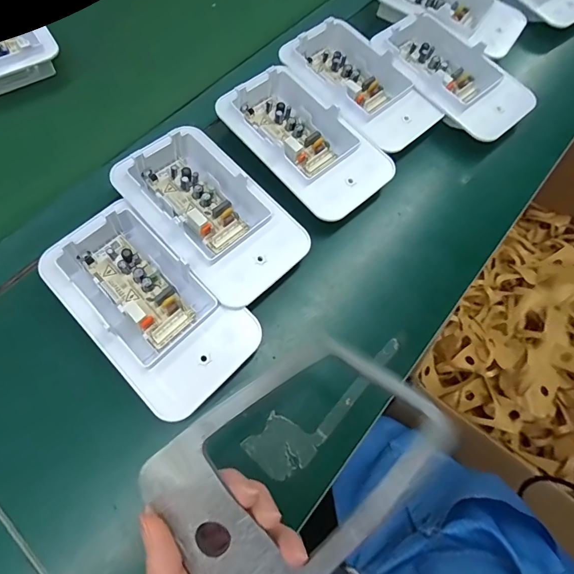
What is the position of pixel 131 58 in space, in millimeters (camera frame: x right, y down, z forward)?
(-208, -307, 496)

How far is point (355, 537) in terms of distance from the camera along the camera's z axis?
0.21 meters

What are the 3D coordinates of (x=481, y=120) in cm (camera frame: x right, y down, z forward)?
(20.2, -17.6, 43.4)

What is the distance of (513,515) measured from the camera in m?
0.39

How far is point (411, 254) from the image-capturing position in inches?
15.78

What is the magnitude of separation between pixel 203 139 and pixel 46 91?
268 mm

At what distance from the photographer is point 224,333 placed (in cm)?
31.8

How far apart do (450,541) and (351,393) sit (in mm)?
164

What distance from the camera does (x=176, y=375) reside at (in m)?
0.30

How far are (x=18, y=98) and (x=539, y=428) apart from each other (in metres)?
0.94

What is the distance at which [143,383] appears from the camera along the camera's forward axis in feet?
0.96

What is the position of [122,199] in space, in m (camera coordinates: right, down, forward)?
(-0.145, -0.077, 0.335)

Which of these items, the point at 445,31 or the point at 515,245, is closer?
the point at 445,31

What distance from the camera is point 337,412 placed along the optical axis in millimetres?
331

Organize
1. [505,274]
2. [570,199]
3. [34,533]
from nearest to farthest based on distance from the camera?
[34,533] → [505,274] → [570,199]

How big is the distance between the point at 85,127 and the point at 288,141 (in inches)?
11.75

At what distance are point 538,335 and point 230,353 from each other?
0.69m

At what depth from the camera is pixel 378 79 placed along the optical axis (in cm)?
45.1

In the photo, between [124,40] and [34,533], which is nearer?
[34,533]

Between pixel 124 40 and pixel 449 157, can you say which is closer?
pixel 449 157

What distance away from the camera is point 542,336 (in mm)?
785

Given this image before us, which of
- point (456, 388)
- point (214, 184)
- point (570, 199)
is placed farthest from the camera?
point (570, 199)

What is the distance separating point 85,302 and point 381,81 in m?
0.39
